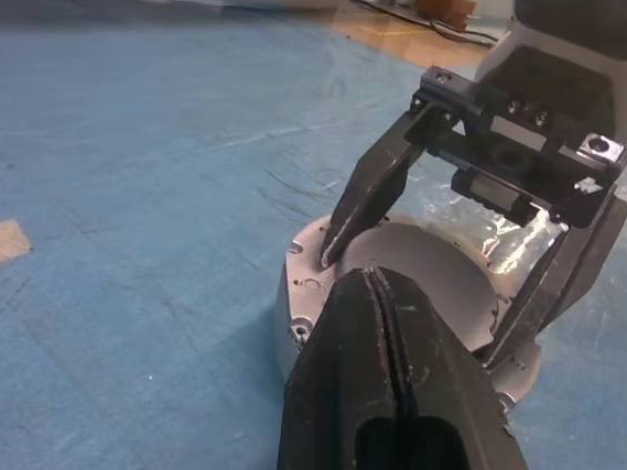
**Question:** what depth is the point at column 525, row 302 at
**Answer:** 126 mm

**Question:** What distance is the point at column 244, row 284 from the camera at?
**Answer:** 187 mm

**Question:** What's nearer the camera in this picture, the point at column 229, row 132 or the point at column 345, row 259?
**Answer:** The point at column 345, row 259

